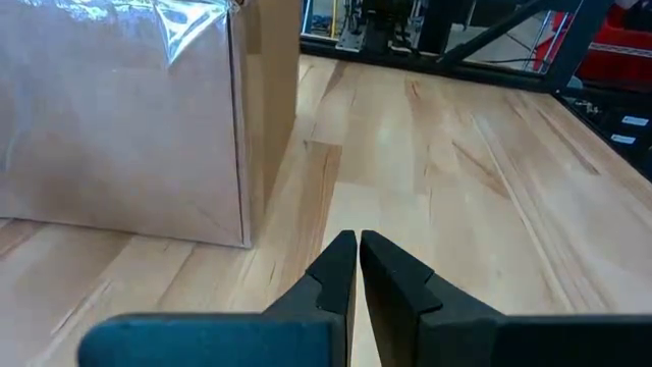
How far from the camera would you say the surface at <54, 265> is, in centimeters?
21.8

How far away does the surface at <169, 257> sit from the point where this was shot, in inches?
9.2

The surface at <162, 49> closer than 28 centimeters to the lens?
yep

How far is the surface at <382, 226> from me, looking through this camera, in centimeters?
28.5

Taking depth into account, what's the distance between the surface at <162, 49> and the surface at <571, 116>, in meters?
0.651

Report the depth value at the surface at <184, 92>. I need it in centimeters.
17.4

